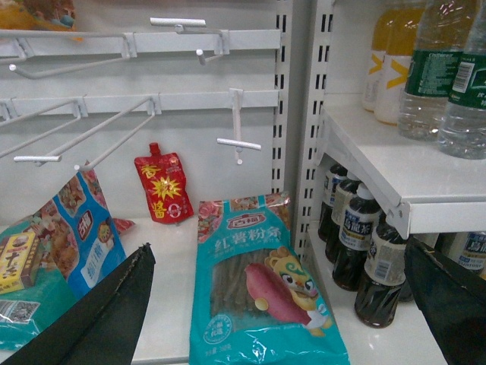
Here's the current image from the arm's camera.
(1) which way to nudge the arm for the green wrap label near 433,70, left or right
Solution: right
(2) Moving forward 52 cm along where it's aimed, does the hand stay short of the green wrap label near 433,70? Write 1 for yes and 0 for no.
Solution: 0
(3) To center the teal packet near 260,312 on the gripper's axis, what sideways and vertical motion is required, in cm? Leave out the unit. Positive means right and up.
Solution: 0.9, -28.4
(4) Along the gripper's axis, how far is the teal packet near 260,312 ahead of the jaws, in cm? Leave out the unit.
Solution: 19.7
